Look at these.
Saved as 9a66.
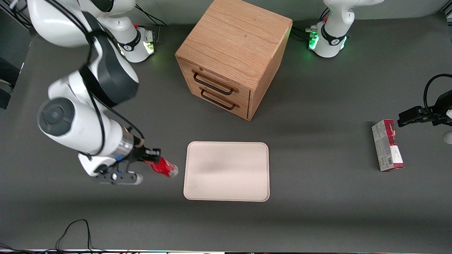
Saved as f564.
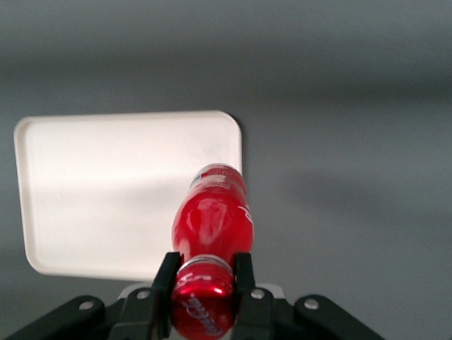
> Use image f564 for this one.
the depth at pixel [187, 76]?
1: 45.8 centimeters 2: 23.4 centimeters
1: 45.8 centimeters
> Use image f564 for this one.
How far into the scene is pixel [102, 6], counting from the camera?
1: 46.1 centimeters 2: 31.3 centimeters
1: 46.1 centimeters
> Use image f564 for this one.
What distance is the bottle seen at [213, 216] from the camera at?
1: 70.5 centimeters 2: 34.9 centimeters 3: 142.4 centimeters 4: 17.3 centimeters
4: 17.3 centimeters
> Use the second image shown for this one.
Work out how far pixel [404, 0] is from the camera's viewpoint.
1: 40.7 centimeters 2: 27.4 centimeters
1: 40.7 centimeters
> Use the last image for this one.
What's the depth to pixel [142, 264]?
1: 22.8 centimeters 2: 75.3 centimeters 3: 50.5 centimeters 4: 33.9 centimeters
3: 50.5 centimeters
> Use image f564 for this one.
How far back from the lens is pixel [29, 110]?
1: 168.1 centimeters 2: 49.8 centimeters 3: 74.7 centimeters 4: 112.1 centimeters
2: 49.8 centimeters
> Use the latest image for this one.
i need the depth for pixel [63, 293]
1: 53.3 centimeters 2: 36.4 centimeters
1: 53.3 centimeters
